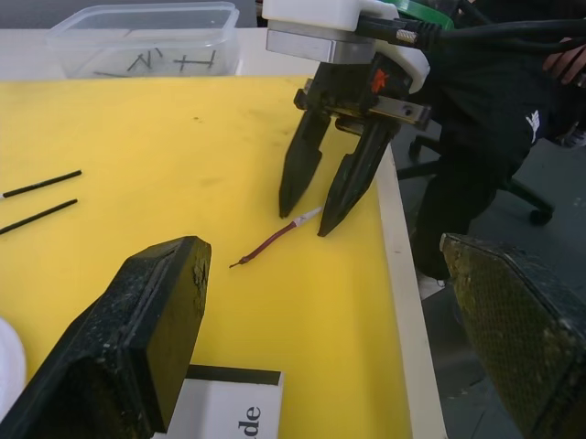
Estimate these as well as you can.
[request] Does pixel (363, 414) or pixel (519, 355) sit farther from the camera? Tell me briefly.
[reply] Of pixel (363, 414) and pixel (519, 355), the more distant from the viewpoint is pixel (363, 414).
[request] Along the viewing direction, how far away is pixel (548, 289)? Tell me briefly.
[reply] The distance between the lens and pixel (548, 289) is 6.7 cm.
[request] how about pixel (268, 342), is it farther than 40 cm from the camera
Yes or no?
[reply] no
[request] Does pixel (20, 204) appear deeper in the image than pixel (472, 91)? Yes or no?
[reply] no
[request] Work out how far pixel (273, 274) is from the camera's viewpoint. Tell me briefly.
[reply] Looking through the camera, pixel (273, 274) is about 21.2 cm away.
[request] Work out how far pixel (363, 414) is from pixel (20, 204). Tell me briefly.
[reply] As the crow flies, pixel (363, 414) to pixel (20, 204) is 27.2 cm.
